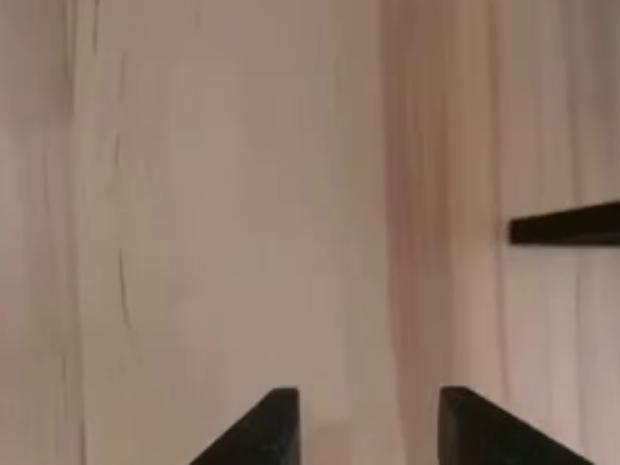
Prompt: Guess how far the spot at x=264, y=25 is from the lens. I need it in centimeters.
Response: 26.5 cm

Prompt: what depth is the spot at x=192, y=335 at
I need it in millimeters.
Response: 247 mm

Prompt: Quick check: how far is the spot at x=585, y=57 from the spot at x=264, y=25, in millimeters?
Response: 145 mm

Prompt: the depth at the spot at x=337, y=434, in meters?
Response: 0.264 m

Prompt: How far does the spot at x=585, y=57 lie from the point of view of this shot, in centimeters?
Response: 32.0 cm

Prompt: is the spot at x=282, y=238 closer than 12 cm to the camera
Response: no

